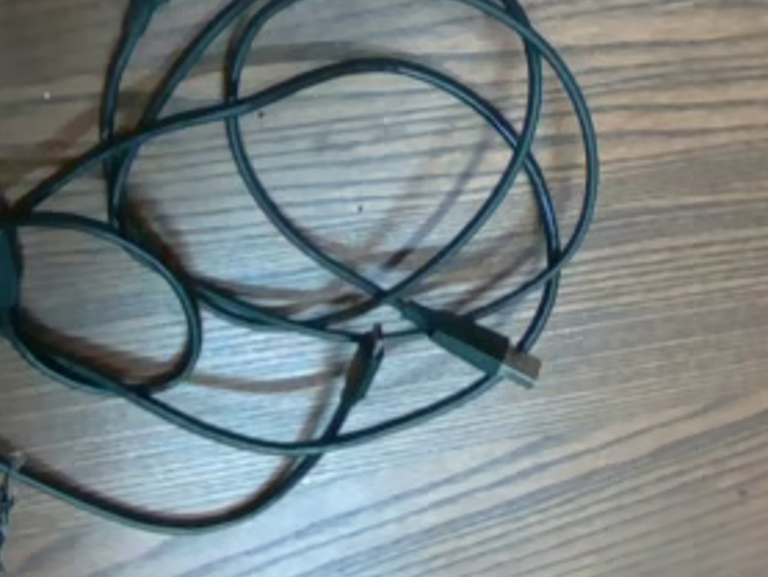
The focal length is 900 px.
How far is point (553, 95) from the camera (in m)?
0.299
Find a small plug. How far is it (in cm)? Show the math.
Location: (457, 332)
Edges: (398, 306), (537, 375)
Size in the image = sqrt((537 - 398)**2 + (375 - 306)**2) = 155 px
Physical size ~ 5.0 cm
Depth = focal length * physical size / size in the image = 900 * 5.0 / 155 = 29.0 cm
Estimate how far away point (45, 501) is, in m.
0.311
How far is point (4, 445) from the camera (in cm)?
30.0
